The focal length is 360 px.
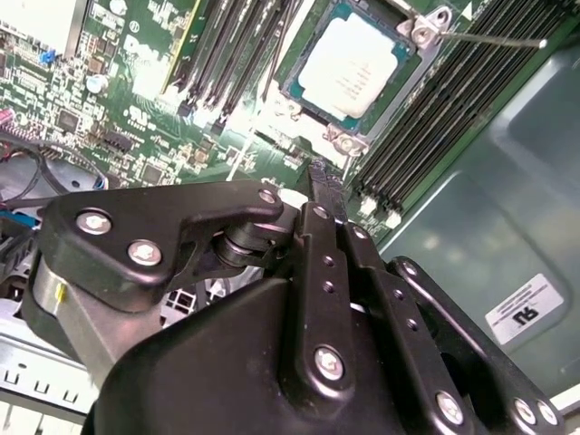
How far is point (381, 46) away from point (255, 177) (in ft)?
0.356

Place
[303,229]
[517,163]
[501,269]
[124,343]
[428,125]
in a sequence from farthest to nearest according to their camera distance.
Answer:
1. [428,125]
2. [517,163]
3. [501,269]
4. [303,229]
5. [124,343]

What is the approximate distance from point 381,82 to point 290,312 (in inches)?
6.30

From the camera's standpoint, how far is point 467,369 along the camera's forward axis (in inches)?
3.74

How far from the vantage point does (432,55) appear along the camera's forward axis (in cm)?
19.4

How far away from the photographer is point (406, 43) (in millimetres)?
189

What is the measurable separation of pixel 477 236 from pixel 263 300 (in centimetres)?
14.8

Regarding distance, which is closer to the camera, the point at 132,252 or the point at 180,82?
the point at 132,252

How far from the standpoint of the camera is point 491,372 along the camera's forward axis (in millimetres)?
88

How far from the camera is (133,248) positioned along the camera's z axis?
7.0cm

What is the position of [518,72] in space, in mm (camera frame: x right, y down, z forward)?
(128, -79, 197)

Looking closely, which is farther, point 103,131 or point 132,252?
point 103,131

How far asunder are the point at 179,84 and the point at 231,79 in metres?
0.029

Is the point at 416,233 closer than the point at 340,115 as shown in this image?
No

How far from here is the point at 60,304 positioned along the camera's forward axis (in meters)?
0.072

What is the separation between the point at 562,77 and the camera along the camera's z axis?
186mm

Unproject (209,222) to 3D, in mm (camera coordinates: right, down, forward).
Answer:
(-21, 2, 95)

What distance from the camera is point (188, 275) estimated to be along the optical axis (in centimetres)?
9.9

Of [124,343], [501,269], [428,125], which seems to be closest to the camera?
[124,343]

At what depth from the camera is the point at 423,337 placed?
0.082m

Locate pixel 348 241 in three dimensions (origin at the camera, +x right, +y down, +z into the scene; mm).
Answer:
(20, 8, 118)

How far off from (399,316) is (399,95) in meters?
0.157
